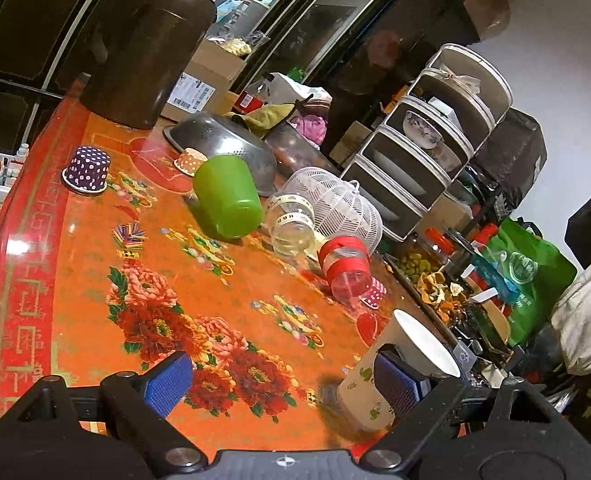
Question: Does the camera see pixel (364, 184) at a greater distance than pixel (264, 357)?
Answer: yes

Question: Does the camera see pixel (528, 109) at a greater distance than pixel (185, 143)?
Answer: yes

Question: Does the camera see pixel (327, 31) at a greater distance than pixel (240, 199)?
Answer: yes

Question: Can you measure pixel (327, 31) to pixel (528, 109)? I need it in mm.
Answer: 997 mm

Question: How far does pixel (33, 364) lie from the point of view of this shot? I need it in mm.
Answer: 125 mm

